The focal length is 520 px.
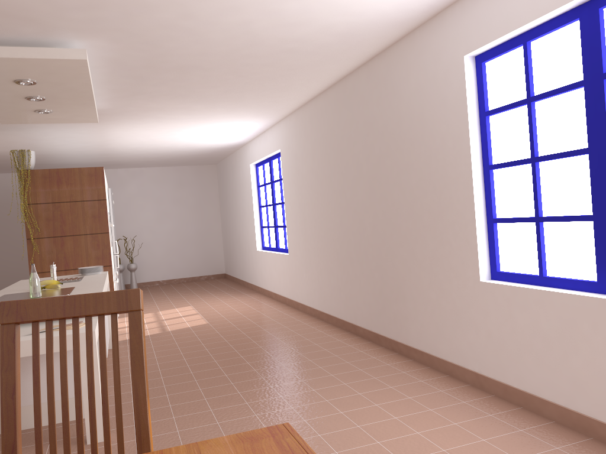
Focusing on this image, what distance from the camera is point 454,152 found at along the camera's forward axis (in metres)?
3.48

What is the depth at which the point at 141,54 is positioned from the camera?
388 centimetres

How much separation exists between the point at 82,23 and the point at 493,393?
3.43 m

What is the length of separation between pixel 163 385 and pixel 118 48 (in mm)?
2510

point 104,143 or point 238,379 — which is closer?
point 238,379

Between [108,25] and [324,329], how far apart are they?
357cm

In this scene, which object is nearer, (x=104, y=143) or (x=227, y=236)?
(x=104, y=143)

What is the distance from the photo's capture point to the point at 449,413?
3.05m

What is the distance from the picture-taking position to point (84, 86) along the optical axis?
4.09 m

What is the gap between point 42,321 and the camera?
1301 millimetres

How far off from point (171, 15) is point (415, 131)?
188cm

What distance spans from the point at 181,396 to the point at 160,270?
303 inches

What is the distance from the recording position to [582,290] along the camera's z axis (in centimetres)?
271

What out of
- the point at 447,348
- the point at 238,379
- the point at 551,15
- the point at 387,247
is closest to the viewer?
the point at 551,15

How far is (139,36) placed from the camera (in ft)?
11.5

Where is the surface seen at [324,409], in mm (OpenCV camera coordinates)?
(131, 1138, 3272)

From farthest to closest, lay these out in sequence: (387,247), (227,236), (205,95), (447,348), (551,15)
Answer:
(227,236), (205,95), (387,247), (447,348), (551,15)

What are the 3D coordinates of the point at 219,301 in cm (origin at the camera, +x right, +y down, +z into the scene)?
(-130, 115, 816)

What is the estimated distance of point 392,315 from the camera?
14.7 ft

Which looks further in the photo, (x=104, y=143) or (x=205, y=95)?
(x=104, y=143)

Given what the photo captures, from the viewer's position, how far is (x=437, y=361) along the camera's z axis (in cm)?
386

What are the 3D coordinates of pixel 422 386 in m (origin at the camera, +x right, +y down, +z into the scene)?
(0.80, 1.08, 3.54)

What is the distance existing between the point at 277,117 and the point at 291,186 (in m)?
0.90
